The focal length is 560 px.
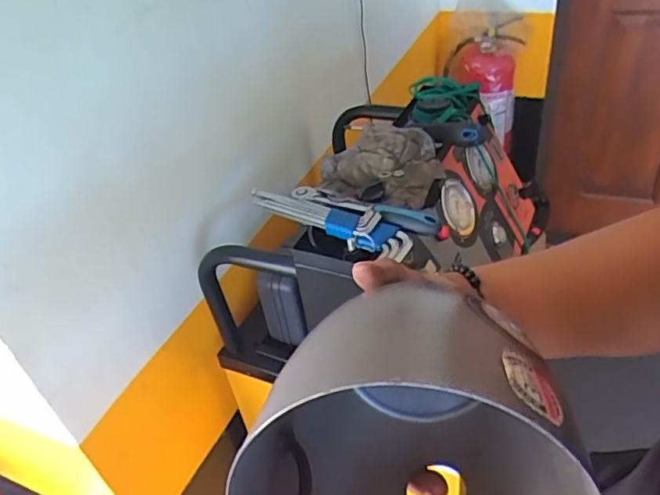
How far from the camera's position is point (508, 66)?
4.850 ft

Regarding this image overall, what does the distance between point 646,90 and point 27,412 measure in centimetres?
173.1

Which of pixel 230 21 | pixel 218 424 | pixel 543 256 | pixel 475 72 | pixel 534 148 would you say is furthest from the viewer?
pixel 534 148

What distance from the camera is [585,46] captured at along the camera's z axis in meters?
1.582

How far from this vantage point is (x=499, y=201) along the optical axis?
2.720ft

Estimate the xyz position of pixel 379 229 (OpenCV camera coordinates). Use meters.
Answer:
(0.051, -0.018, 0.578)

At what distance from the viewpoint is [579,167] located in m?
1.792

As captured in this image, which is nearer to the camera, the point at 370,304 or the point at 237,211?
the point at 370,304

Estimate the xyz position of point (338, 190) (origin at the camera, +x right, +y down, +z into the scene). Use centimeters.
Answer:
(1.0, -6.8, 65.9)

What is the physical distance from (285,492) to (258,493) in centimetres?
1.5

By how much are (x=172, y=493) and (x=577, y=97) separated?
1.545m

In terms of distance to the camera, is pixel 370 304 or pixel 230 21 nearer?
pixel 370 304

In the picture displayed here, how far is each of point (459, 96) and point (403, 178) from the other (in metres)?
0.225

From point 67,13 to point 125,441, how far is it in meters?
0.483

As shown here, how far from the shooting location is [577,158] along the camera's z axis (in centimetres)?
177.5

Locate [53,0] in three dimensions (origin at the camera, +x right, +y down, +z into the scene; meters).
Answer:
(-0.221, -0.198, 0.451)

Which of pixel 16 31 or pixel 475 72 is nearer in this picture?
pixel 16 31

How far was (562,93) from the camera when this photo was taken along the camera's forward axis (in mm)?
1668

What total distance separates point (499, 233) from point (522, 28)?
0.894 metres

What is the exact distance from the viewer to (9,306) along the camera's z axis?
1.696 ft

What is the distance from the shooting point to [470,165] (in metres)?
0.800

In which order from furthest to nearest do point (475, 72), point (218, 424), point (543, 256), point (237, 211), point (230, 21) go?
point (475, 72)
point (230, 21)
point (218, 424)
point (237, 211)
point (543, 256)

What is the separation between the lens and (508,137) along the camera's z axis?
64.70 inches
